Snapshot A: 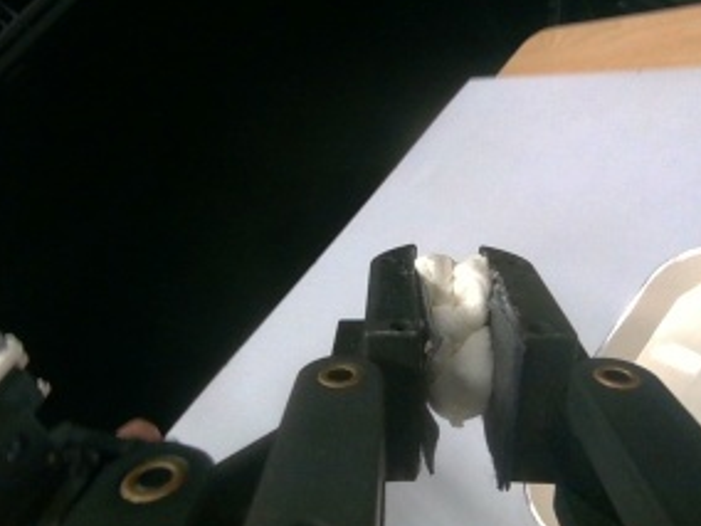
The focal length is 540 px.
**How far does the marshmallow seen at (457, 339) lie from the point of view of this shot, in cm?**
10.1 cm.

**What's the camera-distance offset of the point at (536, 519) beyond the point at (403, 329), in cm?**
13.4 cm.

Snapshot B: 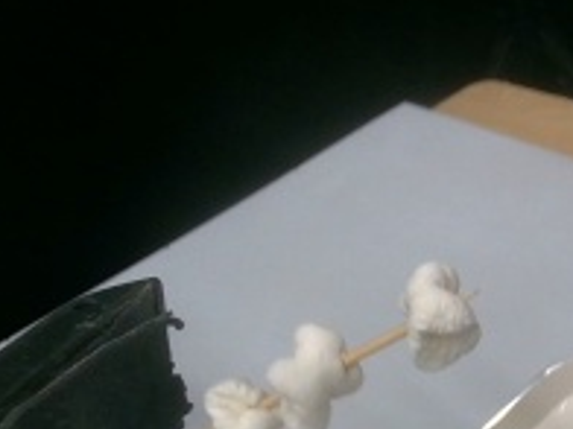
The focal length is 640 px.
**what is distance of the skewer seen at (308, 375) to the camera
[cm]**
14.7 cm.

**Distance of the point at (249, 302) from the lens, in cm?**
42.7 cm.

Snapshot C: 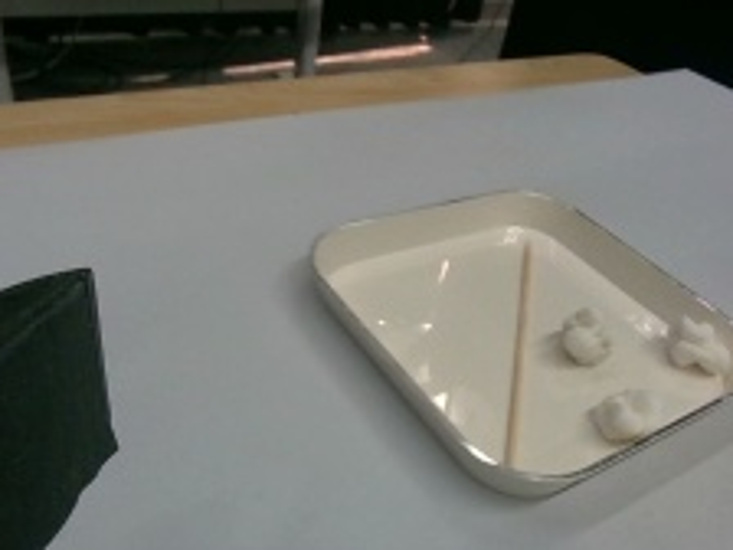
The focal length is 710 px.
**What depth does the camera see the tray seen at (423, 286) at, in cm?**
31.9 cm.

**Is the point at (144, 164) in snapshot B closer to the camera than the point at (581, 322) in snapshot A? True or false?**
False.

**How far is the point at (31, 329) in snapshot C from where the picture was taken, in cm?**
7.5 cm.

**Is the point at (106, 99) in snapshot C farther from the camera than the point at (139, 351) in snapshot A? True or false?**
False.

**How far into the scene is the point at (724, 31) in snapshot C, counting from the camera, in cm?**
99.0 cm.

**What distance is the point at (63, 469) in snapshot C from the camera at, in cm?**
8.1 cm.

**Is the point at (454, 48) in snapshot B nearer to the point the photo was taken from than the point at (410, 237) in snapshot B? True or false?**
False.

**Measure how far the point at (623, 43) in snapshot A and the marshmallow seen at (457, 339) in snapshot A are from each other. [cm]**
45.7 cm.

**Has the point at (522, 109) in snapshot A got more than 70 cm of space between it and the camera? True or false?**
False.

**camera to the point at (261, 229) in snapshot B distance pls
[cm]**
49.6 cm.

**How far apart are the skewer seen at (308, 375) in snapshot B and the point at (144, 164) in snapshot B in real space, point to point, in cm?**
72.5 cm.

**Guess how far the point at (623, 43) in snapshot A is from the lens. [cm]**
44.7 cm.

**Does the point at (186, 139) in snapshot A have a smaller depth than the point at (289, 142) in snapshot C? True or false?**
False.

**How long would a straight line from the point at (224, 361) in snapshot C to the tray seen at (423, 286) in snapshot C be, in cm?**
9.8 cm.

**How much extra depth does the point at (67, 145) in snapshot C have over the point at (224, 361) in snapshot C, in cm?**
11.3 cm.

